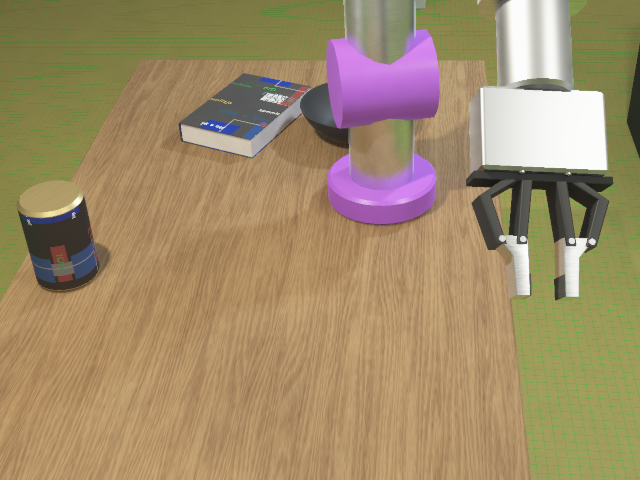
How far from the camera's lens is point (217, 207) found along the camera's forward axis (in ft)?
4.016

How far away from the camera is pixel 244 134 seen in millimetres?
1316

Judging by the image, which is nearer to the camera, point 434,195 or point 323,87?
point 434,195

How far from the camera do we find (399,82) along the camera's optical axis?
1.084 m

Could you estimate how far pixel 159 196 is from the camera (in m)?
1.252

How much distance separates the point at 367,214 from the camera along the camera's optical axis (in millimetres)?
1166

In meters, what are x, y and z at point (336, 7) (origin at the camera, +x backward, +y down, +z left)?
(-3.595, -0.886, -0.063)

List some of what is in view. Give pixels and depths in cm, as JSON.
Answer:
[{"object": "book", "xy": [244, 115], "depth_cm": 136.2}]

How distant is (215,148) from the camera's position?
134.8 cm

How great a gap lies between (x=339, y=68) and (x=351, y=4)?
0.072m

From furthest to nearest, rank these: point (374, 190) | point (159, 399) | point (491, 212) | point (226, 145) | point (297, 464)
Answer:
point (226, 145) > point (374, 190) > point (159, 399) > point (297, 464) > point (491, 212)

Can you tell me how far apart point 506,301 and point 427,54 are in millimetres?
297

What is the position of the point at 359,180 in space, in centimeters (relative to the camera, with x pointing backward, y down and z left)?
(-118.3, -7.5, -5.0)

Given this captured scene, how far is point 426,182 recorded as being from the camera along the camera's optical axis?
1.187 m

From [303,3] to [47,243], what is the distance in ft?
9.062

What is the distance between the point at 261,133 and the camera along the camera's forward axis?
1.331 metres

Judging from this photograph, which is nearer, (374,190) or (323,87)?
(374,190)

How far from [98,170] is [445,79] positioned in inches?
22.19
